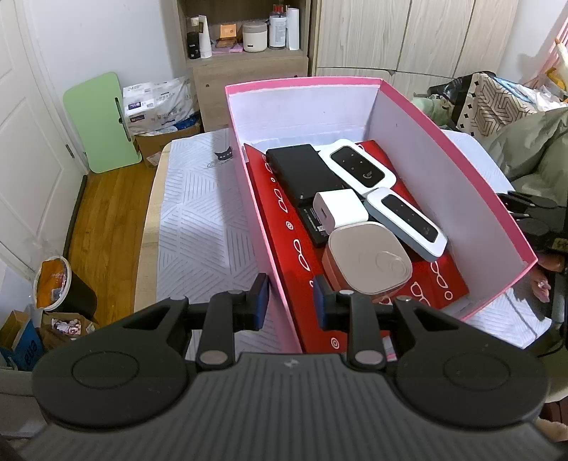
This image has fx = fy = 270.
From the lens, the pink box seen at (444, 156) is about 24 cm away.
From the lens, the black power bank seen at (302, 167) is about 30 cm away.
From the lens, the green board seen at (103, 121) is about 110 cm away.
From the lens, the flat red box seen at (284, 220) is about 26 cm away.
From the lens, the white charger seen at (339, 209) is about 26 cm away.
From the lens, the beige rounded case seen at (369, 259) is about 22 cm away.
